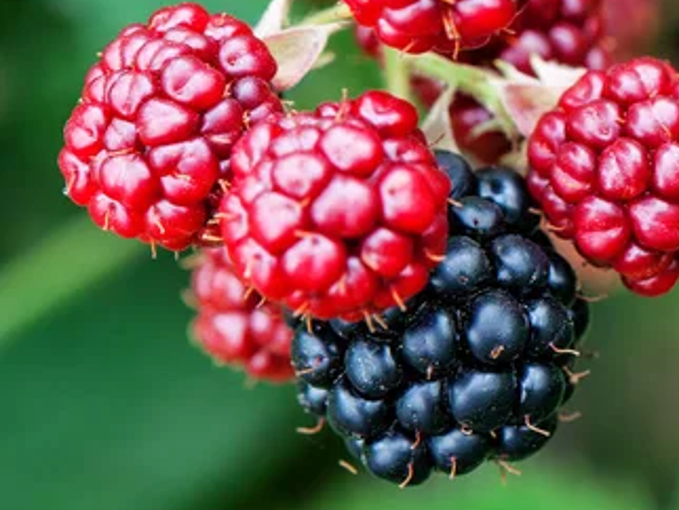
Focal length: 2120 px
How much is the distance from the ripe black blackberry @ 456,346 to the cluster of berries on branch @ 363,178?
Answer:
0.6 inches
